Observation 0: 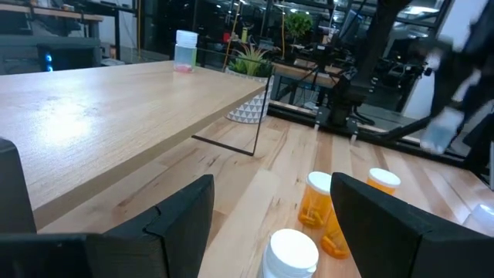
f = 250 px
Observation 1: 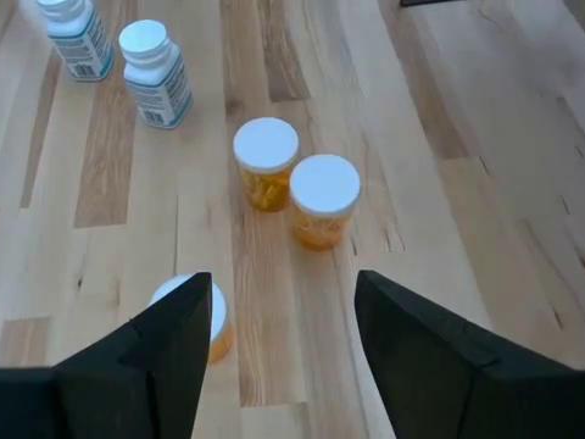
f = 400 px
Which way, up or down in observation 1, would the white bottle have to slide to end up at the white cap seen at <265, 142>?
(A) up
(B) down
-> (B) down
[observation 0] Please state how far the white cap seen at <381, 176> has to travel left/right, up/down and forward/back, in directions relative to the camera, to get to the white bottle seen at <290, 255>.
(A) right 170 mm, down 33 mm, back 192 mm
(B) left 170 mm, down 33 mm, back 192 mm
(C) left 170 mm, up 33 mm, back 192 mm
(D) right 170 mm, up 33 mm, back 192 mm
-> (B) left 170 mm, down 33 mm, back 192 mm
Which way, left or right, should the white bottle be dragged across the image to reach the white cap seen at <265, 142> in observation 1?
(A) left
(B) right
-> (B) right
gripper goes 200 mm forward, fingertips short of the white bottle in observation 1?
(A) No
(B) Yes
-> (B) Yes
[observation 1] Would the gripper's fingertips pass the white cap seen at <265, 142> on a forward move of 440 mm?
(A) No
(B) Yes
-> (B) Yes
